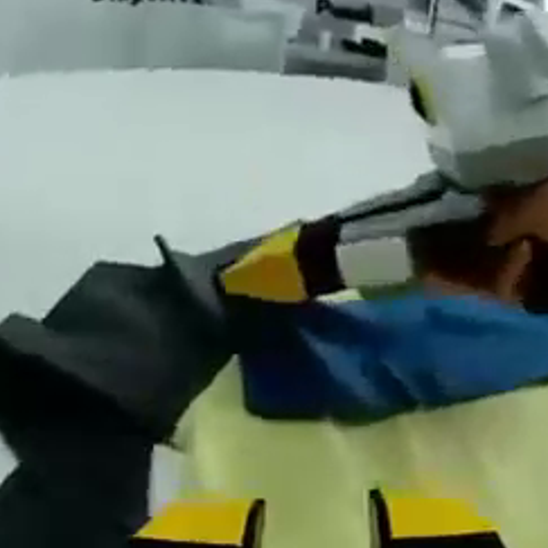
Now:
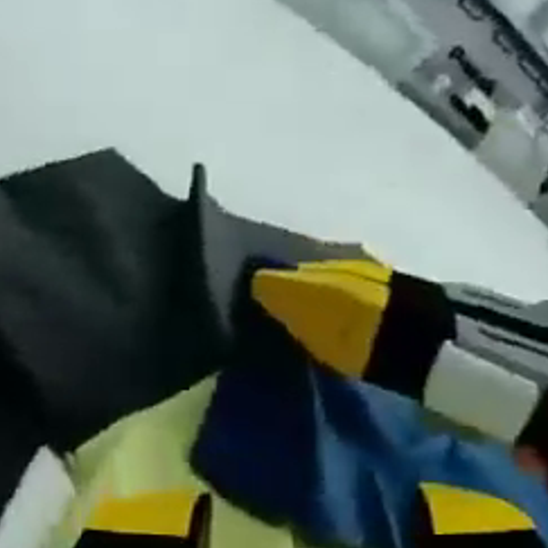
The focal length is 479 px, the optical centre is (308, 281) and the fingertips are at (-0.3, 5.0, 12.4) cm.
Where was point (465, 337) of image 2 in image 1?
[346, 236]
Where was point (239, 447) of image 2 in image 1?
[272, 383]
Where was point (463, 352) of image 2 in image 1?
[347, 246]
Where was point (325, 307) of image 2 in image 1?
[271, 266]
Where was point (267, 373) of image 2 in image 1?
[268, 331]
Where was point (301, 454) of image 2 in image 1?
[314, 368]
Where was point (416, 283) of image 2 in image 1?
[316, 223]
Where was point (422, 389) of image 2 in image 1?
[343, 280]
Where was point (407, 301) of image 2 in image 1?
[308, 238]
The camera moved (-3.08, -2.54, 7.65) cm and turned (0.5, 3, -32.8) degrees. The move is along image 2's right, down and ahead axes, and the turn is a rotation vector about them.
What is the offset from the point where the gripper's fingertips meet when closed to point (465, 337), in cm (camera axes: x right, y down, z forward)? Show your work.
Same point in image 1: (346, 236)
Lens distortion: small
With the camera's turn undone = (346, 236) rotated by (-0.5, -3, 32.8) degrees = (339, 261)
Shift in x = 339 − 465 = -126 px
Pixels from centre = 339 − 308 = 31 px
Depth = (focal length × move right − pixels from centre × move ahead) / shift = (479 × (-3.08) − 31 × 7.65) / (-126) = (-1475.32 − 237.15) / (-126) = -1712.47 / (-126) = 13.6 cm
Right of the camera ≈ 4.7 cm
Down from the camera ≈ 1.7 cm
Offset = (right, down, depth) − fingertips = (4.7, 1.7, 13.6) − (-0.3, 5.0, 12.4) = (5.0, -3.3, 1.2) cm
Would closing now pinch that exact spot? no
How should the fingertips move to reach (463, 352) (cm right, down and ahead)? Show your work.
Same point in image 1: (347, 246)
Lens distortion: small
With the camera's turn undone = (347, 246) rotated by (-0.5, -3, 32.8) degrees = (335, 270)
Shift in x = 335 − 463 = -128 px
Pixels from centre = 335 − 308 = 27 px
Depth = (focal length × move right − pixels from centre × move ahead) / shift = (479 × (-3.08) − 27 × 7.65) / (-128) = (-1475.32 − 206.55) / (-128) = -1681.87 / (-128) = 13.1 cm
Right of the camera ≈ 4.5 cm
Down from the camera ≈ 2.1 cm
Offset = (right, down, depth) − fingertips = (4.5, 2.1, 13.1) − (-0.3, 5.0, 12.4) = (4.8, -2.9, 0.7) cm
Would closing now pinch that exact spot? no
